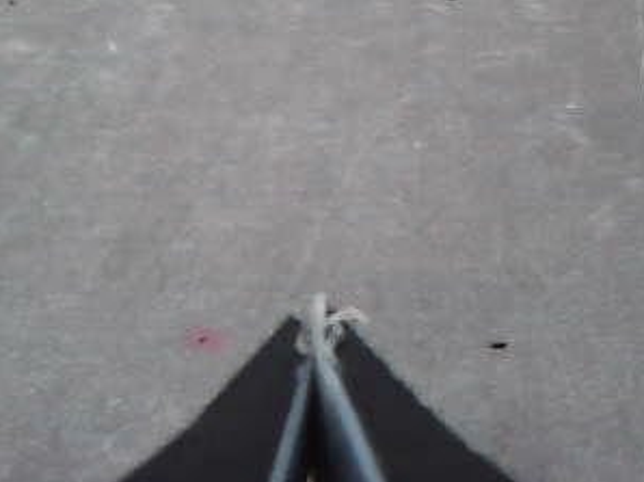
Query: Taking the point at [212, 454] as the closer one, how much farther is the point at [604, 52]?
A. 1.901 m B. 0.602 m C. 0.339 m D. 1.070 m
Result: C
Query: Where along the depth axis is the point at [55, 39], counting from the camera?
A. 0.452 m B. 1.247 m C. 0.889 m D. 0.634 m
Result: A
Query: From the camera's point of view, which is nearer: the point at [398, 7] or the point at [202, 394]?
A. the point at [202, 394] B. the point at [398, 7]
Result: A
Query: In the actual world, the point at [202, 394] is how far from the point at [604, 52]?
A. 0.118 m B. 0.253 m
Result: B
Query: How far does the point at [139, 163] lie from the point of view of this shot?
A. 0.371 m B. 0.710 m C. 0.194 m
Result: A
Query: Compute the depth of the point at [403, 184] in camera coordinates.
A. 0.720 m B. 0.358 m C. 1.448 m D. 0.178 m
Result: B
